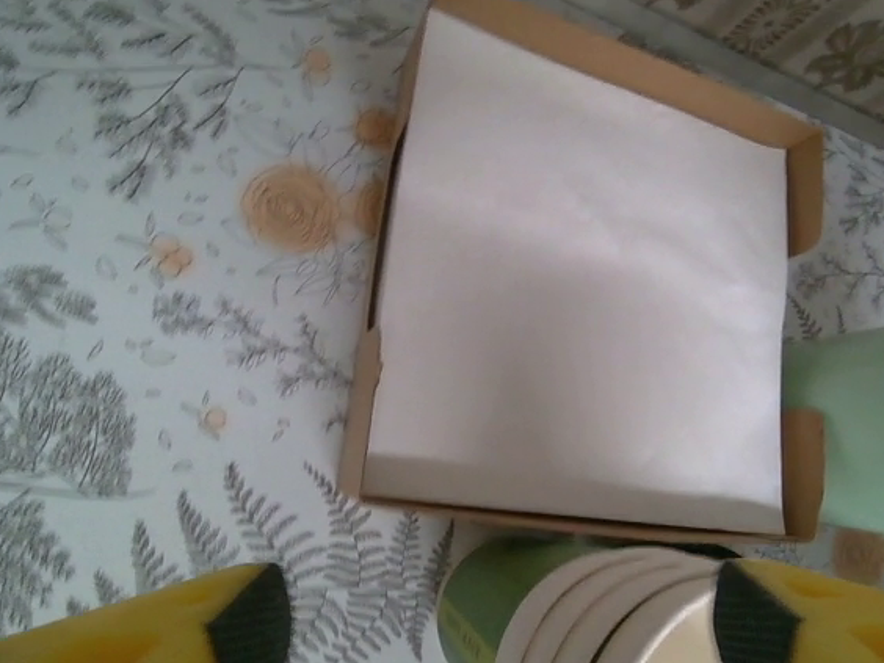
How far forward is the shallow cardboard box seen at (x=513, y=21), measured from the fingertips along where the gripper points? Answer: 0.228 m
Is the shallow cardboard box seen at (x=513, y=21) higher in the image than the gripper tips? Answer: yes
